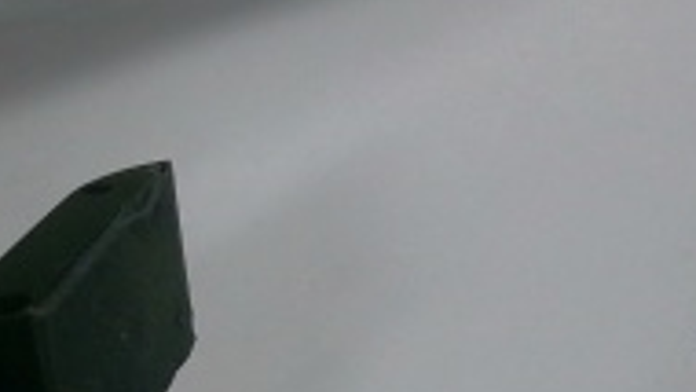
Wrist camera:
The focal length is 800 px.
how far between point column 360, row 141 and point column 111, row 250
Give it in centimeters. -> Approximately 12.5 centimeters.
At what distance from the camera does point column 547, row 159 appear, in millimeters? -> Approximately 223 millimeters.
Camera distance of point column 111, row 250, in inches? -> Approximately 3.5 inches.
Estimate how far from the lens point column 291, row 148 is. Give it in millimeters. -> Approximately 200 millimeters.
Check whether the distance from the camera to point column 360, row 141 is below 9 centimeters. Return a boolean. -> False
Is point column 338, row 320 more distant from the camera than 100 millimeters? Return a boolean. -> True
